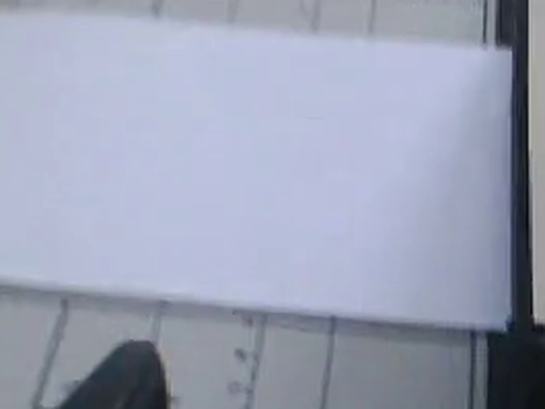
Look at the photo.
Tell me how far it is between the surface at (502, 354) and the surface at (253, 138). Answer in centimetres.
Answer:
10.6 cm
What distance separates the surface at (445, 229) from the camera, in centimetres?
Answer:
30.0 cm
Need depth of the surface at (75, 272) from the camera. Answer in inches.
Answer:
12.0 in
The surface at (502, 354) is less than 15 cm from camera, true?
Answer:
no
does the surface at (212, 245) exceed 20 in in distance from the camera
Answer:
no
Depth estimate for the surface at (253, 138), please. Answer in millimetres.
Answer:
326 mm
